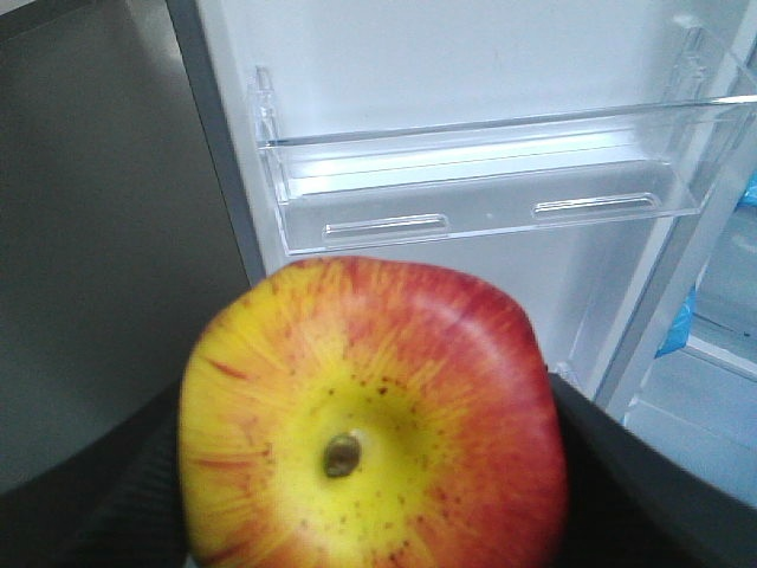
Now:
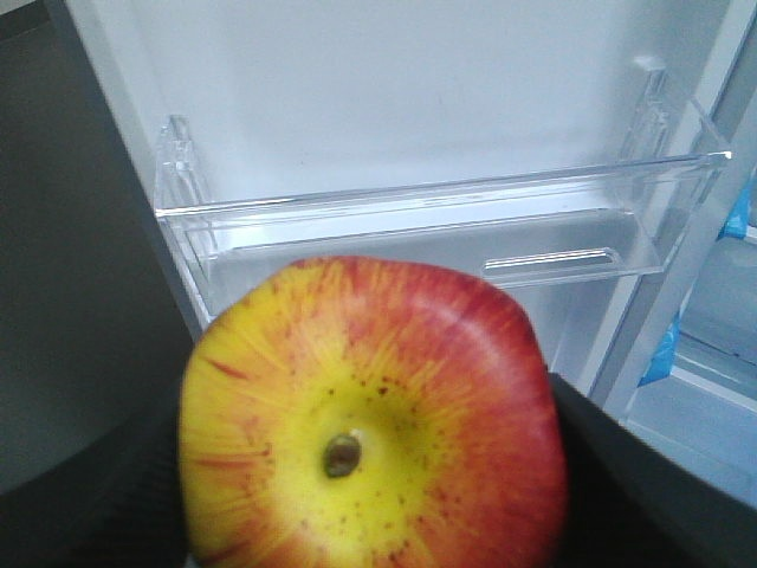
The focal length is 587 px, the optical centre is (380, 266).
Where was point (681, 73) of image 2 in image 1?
[717, 31]
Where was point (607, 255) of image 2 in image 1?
[646, 199]
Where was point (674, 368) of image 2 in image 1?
[691, 338]
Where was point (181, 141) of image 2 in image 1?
[264, 91]
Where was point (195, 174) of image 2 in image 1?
[276, 120]
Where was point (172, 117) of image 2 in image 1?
[257, 68]
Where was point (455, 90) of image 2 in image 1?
[510, 46]
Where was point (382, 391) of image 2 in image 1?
moved
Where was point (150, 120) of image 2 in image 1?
[242, 67]
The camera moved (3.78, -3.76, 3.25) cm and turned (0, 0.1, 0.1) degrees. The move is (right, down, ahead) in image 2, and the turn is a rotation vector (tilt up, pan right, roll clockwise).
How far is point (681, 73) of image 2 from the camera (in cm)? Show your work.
Match in image 1: (717, 31)
Lens distortion: small
Corrected for the turn = (717, 31) rotated by (0, -0.1, -0.1) degrees = (715, 31)
Disparity in y = 31 − 73 = -42 px
Pixels from centre = 31 − 266 = -235 px
Depth = (focal length × move down − pixels from centre × move ahead) ÷ disparity = (587 × (-3.76) − (-235) × 3.25) ÷ (-42) = (-2207.12 − (-763.75)) ÷ (-42) = -1443.37 ÷ (-42) = 34.4 cm
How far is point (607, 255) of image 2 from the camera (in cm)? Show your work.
Match in image 1: (646, 199)
Lens distortion: small
Corrected for the turn = (646, 199) rotated by (0, -0.1, -0.1) degrees = (645, 199)
Disparity in y = 199 − 255 = -56 px
Pixels from centre = 199 − 266 = -67 px
Depth = (focal length × move down − pixels from centre × move ahead) ÷ disparity = (587 × (-3.76) − (-67) × 3.25) ÷ (-56) = (-2207.12 − (-217.75)) ÷ (-56) = -1989.37 ÷ (-56) = 35.5 cm
